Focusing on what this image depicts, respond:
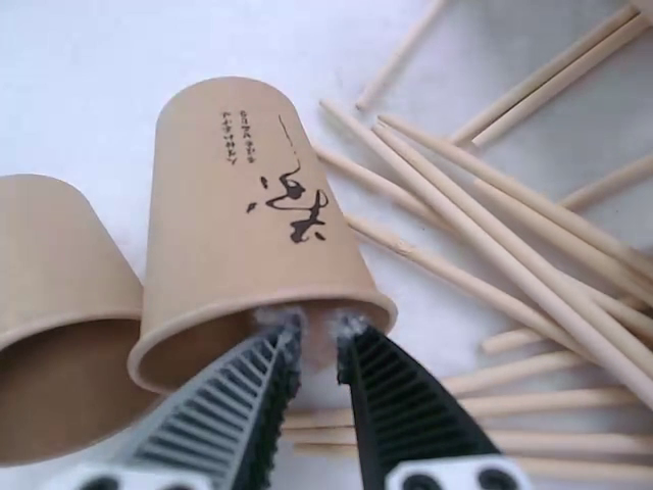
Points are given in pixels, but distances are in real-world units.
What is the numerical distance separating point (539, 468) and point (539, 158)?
0.294 ft

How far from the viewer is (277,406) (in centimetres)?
10.5

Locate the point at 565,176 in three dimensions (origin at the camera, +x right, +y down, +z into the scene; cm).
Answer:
(7.6, -1.9, 14.2)

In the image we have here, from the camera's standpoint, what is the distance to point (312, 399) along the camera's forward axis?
150 mm

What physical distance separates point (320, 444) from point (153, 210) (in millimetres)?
87

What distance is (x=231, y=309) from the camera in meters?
0.094

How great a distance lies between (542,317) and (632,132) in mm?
63

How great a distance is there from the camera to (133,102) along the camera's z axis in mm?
197

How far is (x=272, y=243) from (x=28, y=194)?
101 millimetres

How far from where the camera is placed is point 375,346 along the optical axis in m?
0.113

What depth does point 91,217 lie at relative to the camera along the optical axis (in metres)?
0.168

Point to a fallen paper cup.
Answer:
(245, 204)

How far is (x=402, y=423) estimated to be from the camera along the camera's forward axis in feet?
0.299

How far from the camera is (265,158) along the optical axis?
12.3 cm

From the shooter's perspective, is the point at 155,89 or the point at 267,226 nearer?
the point at 267,226

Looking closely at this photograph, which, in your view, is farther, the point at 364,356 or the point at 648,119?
the point at 648,119

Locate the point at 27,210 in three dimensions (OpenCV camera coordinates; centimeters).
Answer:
(-9.2, -0.9, 14.8)
